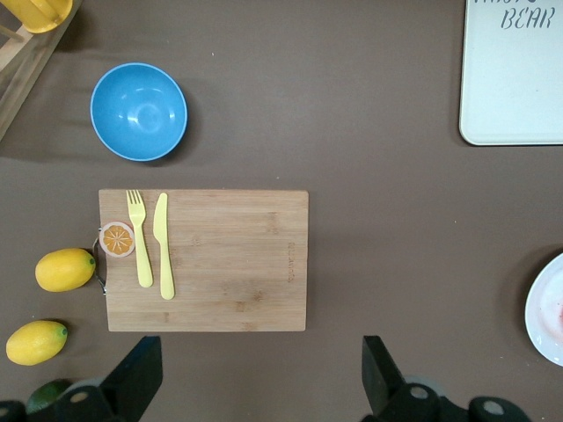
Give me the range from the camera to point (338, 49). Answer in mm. Point (338, 49) sits about 528 mm away.
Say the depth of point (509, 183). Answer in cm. Depth: 56.9 cm.
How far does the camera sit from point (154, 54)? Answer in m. Estimated at 0.519 m.
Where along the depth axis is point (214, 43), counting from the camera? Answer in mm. I'd say 520 mm.
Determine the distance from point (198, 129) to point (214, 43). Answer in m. The distance is about 0.133 m.
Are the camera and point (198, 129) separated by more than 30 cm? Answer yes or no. yes
